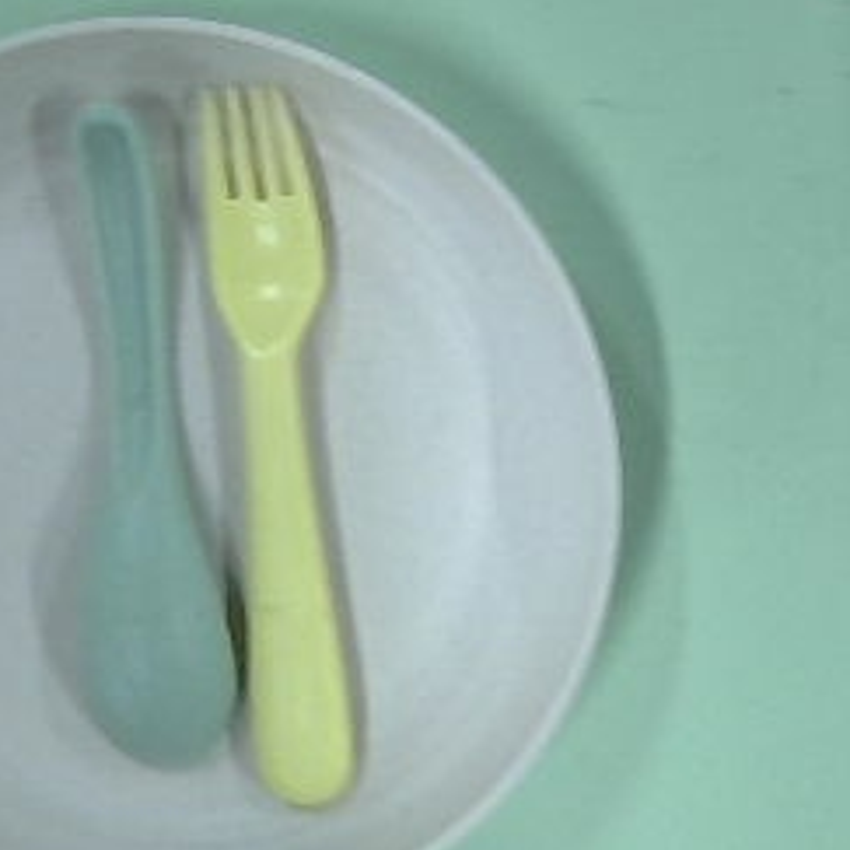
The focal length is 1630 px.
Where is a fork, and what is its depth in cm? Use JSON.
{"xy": [257, 176], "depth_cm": 35.7}
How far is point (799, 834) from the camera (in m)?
0.381
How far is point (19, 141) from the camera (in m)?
0.357
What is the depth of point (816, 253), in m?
0.370
